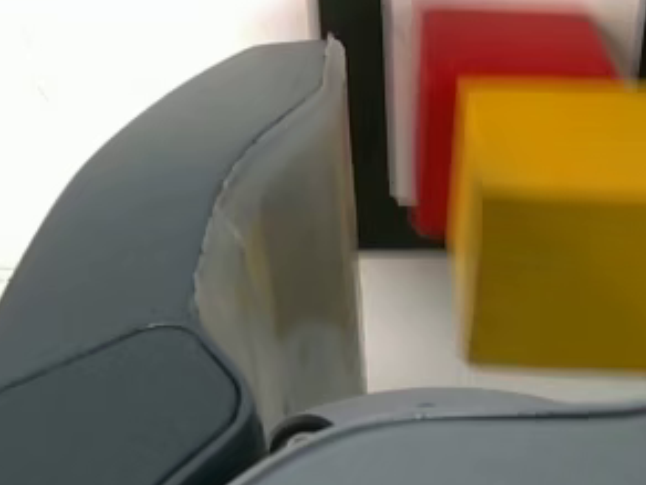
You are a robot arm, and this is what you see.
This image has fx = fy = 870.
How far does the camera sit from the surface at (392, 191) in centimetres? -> 23.7
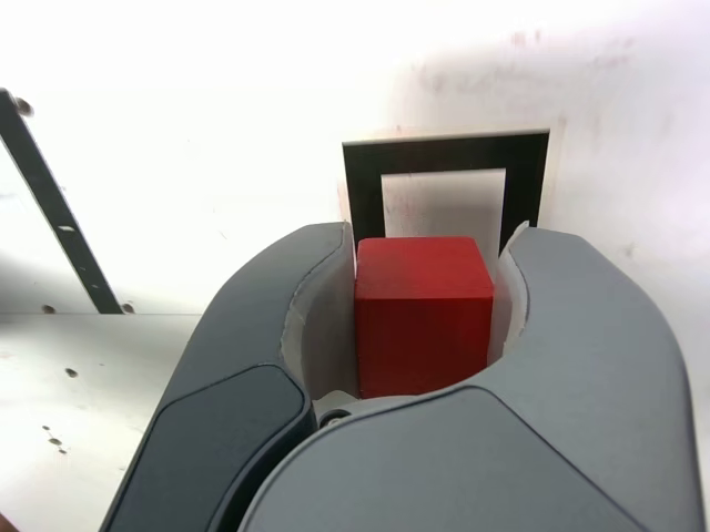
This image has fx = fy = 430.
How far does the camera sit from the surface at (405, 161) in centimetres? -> 21.5
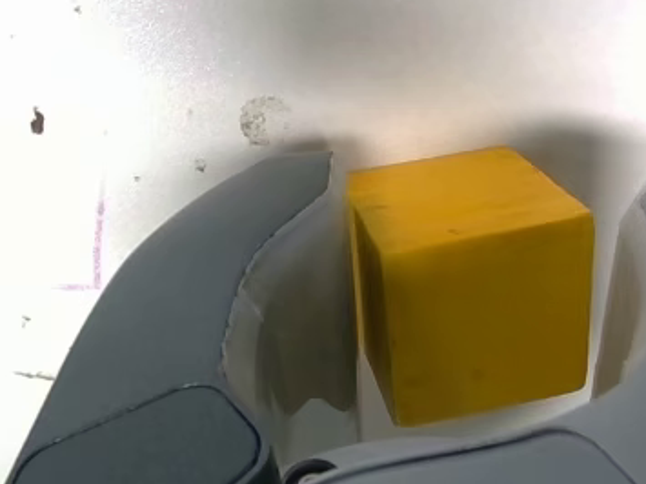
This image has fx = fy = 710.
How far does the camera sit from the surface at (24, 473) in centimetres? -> 7.0
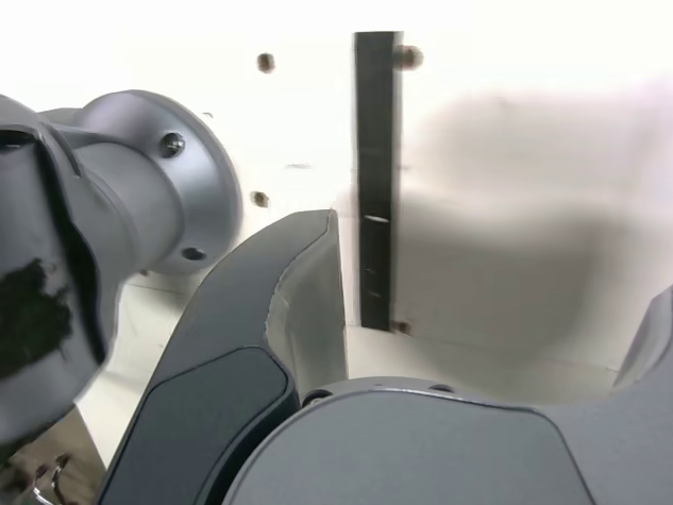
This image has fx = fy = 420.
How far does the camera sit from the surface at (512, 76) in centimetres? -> 15.7
